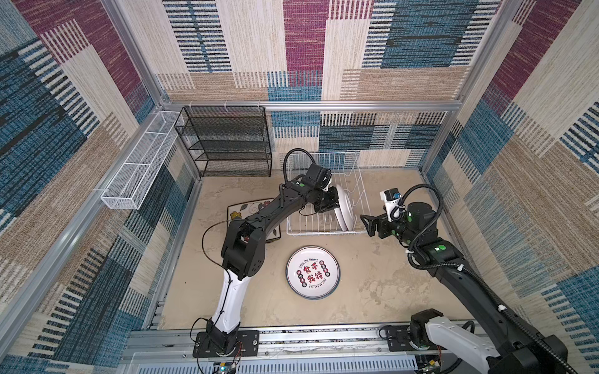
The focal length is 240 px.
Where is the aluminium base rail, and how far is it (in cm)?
(351, 350), 74.1 cm
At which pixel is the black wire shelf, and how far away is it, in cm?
(222, 141), 111.2 cm
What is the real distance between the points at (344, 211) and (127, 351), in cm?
84.8
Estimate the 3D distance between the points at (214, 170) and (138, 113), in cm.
44.7
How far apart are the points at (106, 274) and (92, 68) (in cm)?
58.1
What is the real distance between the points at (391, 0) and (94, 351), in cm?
130.7
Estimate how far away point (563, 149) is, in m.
0.59
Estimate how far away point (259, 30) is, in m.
0.76
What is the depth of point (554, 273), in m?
0.63
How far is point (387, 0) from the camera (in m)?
0.71
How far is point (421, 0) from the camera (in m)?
0.71
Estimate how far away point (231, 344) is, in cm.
67.6
